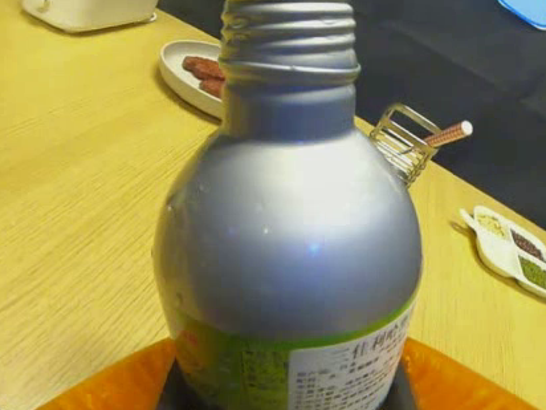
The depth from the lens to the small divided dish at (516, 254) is 49.0 centimetres.
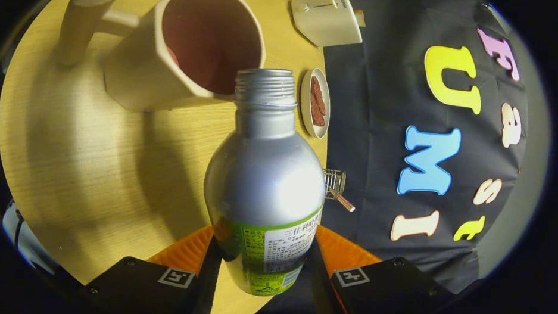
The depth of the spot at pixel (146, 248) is 18.0 centimetres.
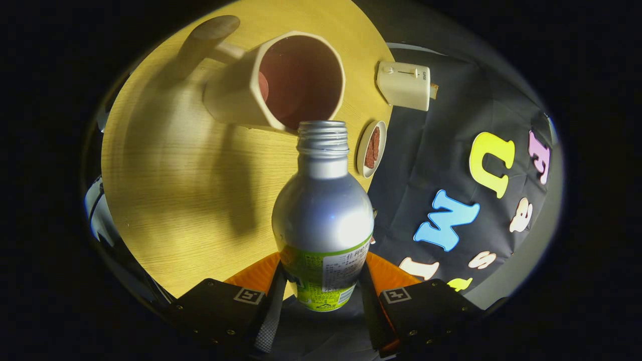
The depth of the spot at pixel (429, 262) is 70.2 centimetres.
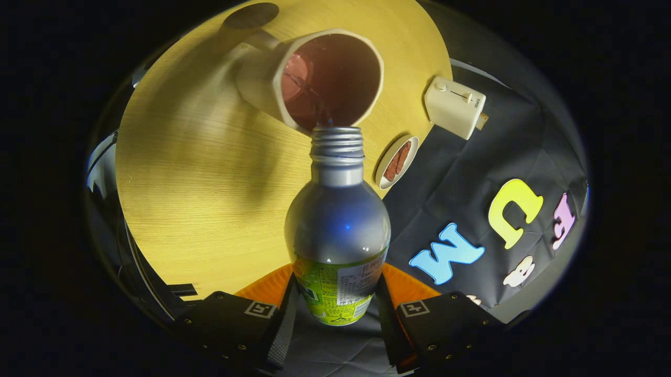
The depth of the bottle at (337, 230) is 7.7 centimetres.
